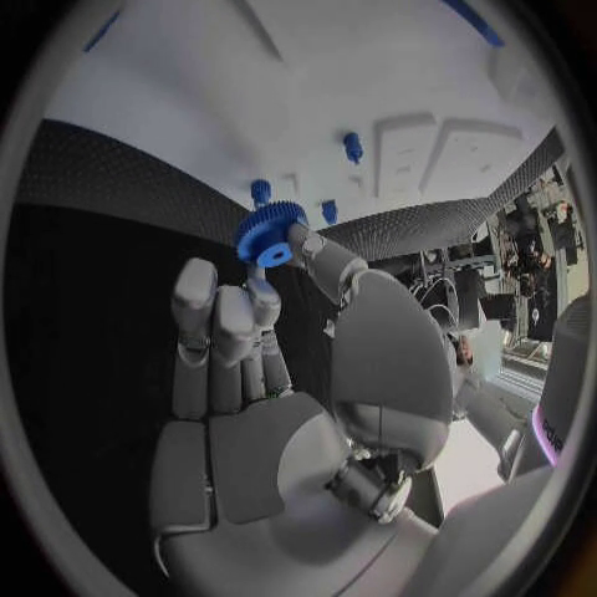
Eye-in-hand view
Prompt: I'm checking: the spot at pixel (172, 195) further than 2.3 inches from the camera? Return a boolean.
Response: True

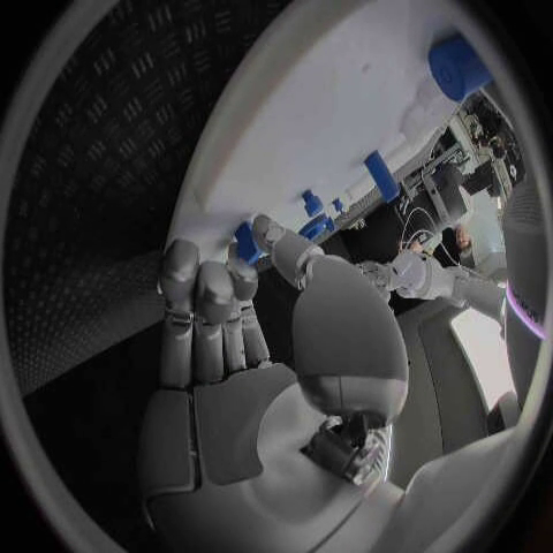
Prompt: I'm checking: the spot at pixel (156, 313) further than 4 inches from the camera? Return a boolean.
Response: True

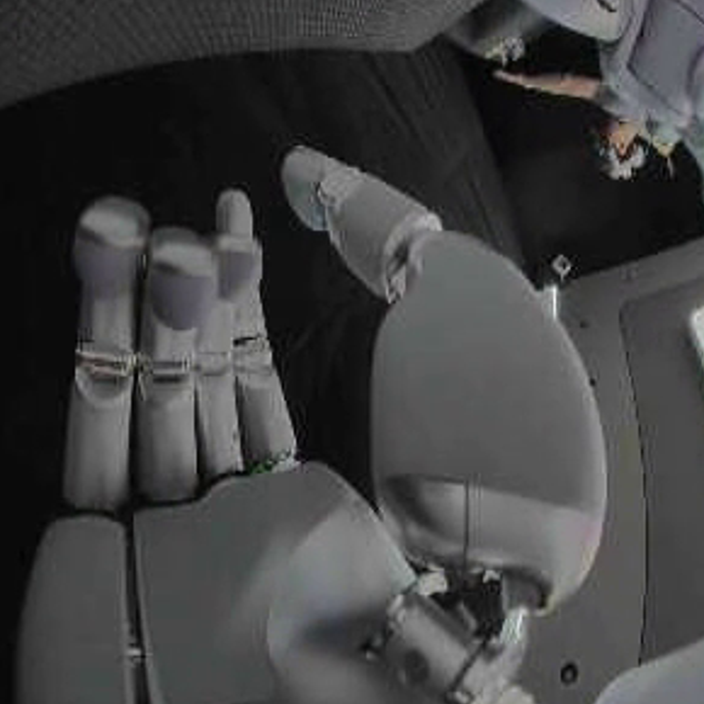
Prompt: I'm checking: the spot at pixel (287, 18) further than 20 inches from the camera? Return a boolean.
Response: False

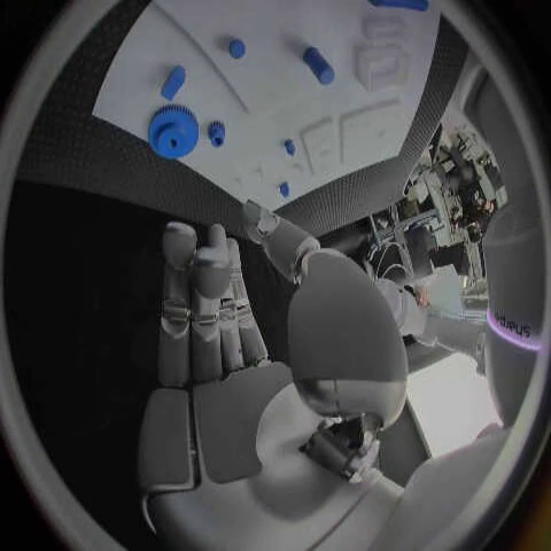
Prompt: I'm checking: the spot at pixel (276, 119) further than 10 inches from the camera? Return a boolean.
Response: False

